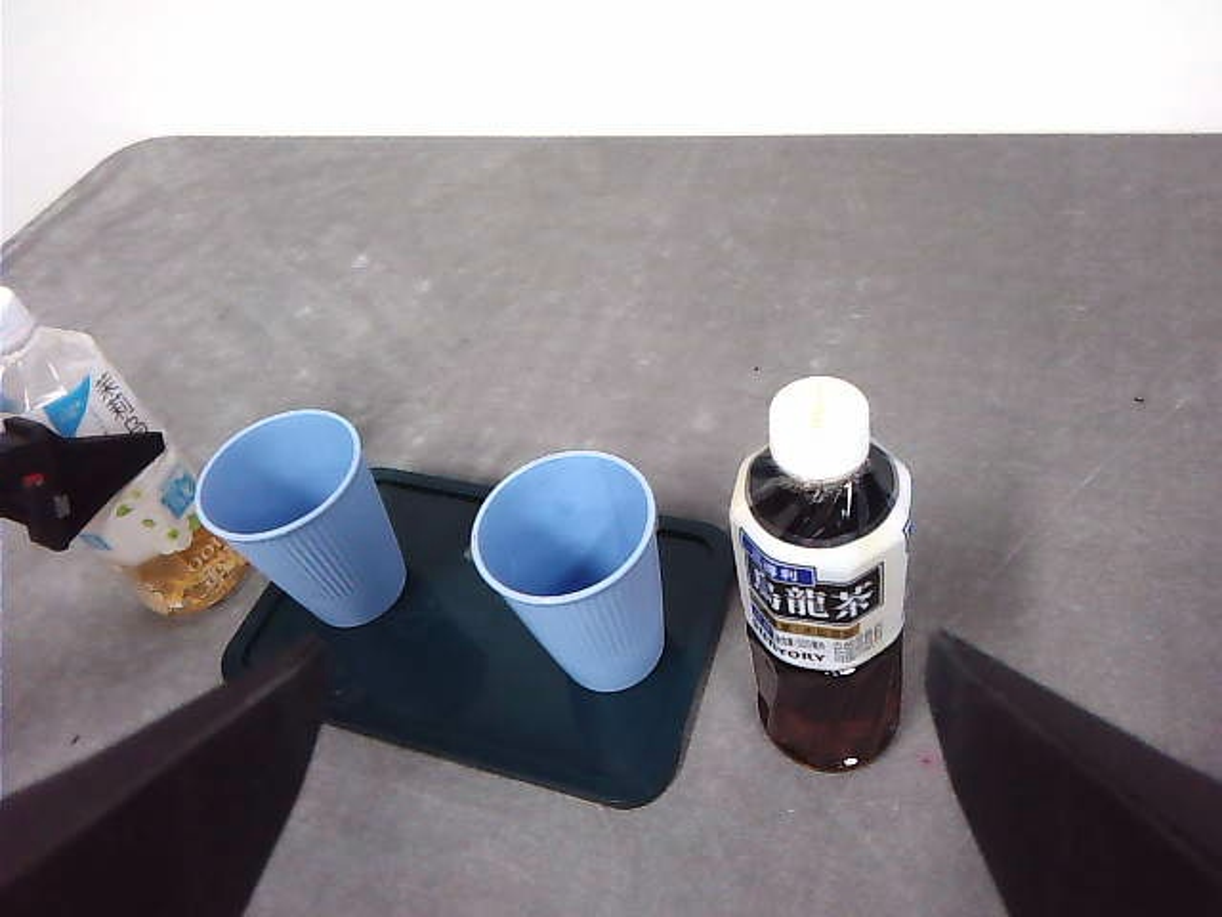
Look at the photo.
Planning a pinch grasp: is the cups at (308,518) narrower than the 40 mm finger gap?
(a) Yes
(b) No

b

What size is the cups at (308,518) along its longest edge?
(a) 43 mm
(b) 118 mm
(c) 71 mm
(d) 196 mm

b

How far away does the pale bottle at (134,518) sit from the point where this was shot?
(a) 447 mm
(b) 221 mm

a

